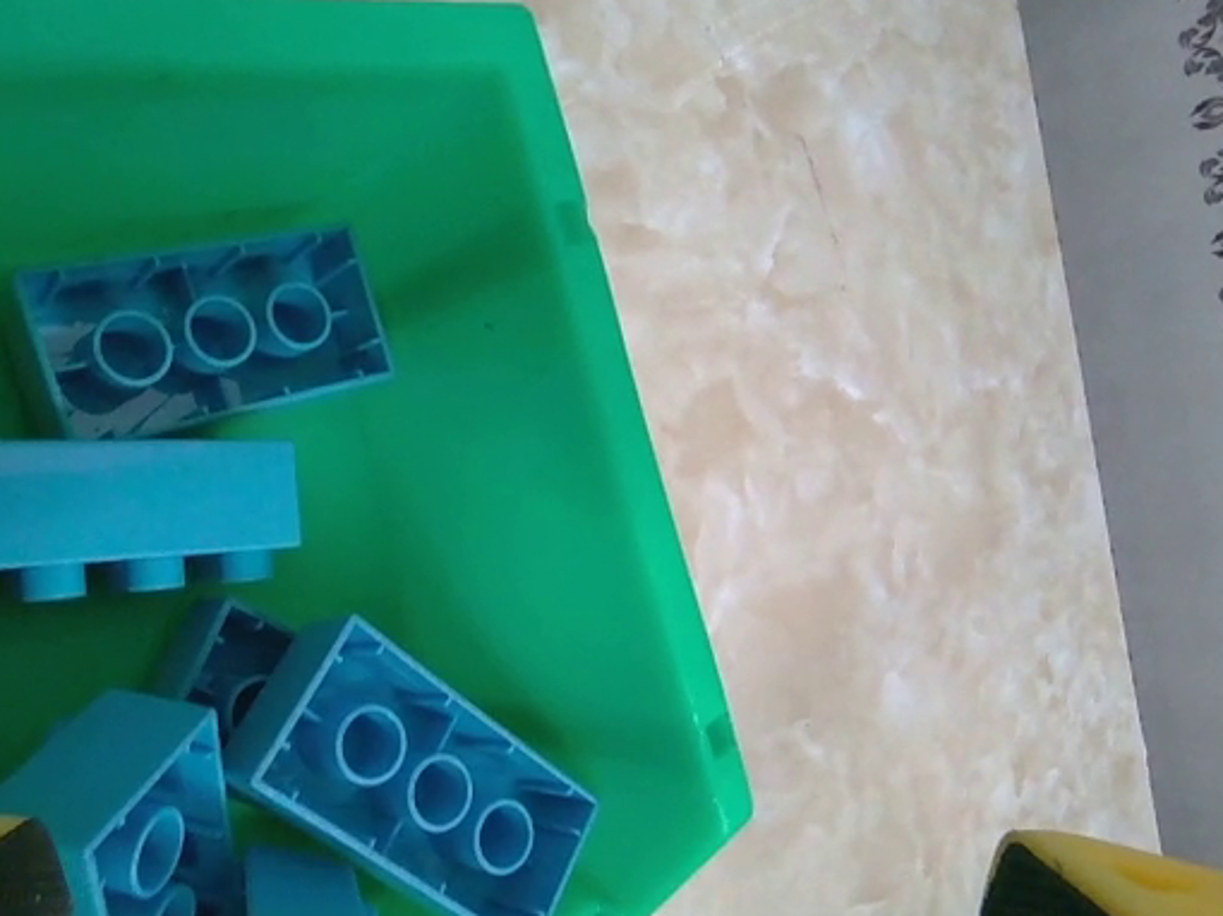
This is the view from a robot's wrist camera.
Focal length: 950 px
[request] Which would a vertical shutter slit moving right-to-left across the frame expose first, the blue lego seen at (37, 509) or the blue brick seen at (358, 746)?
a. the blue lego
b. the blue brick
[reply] b. the blue brick
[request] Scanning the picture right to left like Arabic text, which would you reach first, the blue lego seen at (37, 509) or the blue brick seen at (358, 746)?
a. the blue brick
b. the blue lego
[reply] a. the blue brick
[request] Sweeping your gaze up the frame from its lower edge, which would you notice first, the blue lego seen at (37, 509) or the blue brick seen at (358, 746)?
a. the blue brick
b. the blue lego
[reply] a. the blue brick
